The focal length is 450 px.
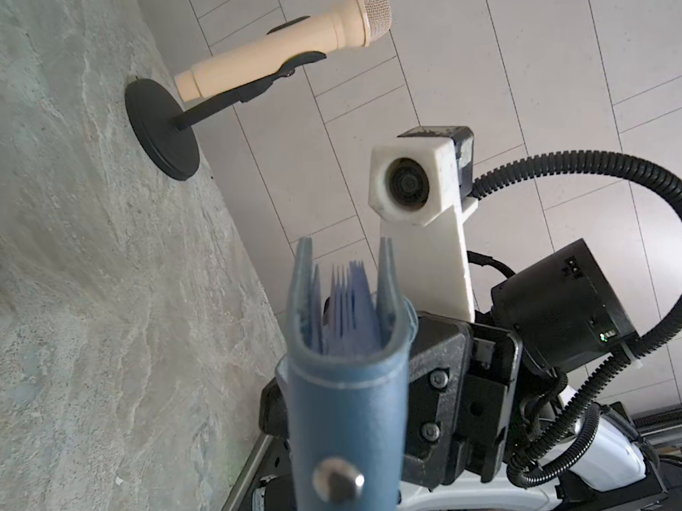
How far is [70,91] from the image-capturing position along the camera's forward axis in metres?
0.445

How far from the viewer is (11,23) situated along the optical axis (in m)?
0.405

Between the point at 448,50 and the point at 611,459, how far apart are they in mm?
522

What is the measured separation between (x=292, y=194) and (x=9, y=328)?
47.4cm

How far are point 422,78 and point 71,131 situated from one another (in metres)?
0.456

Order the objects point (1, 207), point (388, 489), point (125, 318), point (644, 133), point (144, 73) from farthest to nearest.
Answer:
point (644, 133) → point (144, 73) → point (125, 318) → point (1, 207) → point (388, 489)

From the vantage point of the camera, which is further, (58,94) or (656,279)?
(656,279)

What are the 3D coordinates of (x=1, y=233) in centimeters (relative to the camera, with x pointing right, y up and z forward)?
(-23.8, 1.3, 32.0)

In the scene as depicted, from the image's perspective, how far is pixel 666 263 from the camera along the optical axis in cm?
67.3

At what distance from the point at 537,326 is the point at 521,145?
1.595ft

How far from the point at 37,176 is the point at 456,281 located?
0.346 meters

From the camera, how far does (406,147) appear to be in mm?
188

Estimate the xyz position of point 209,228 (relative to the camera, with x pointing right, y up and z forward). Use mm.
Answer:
(-175, 31, 607)

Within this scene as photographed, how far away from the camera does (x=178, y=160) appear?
1.835ft

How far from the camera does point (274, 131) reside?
714 mm

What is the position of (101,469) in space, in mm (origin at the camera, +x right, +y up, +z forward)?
(-177, -149, 323)

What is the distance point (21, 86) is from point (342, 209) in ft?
1.425

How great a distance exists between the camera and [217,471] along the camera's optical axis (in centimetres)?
44.6

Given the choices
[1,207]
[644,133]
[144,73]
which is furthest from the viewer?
[644,133]

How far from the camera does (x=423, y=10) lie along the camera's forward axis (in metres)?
0.651

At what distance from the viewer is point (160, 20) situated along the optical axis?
0.702 meters

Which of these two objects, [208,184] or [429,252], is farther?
[208,184]
